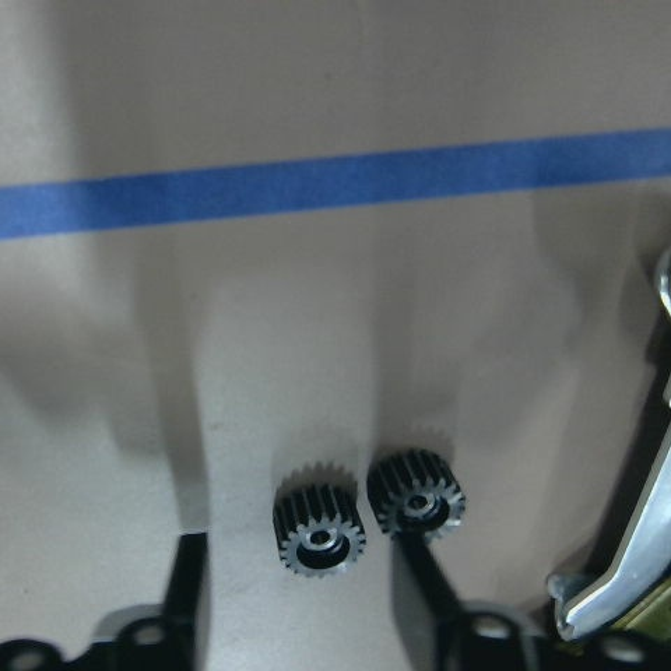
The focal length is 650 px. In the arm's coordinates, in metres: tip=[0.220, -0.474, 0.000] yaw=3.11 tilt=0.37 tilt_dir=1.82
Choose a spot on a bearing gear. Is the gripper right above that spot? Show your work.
Bearing gear: at (319, 527)
Where the gripper would land: (300, 570)
Error right in the image ≈ 0.005 m
Error up in the image ≈ 0.013 m
Image right, in the arm's axes = (cos(yaw), sin(yaw)) = (cos(3.11), sin(3.11)) = (-1.000, 0.032)
Image up, in the arm's axes = (-sin(yaw), cos(yaw)) = (-0.032, -1.000)
Move = error right × image right + error up × image up = 0.005 × (-1.000, 0.032) + 0.013 × (-0.032, -1.000) = (-0.005, -0.013) m
Target = tip + move = (0.220, -0.474) + (-0.005, -0.013) = (0.215, -0.487) m
Length of the move = √((-0.005)² + (-0.013)²) = 0.014 m
Lined up (within 0.02 m)? 0.014 < 0.02, so yes
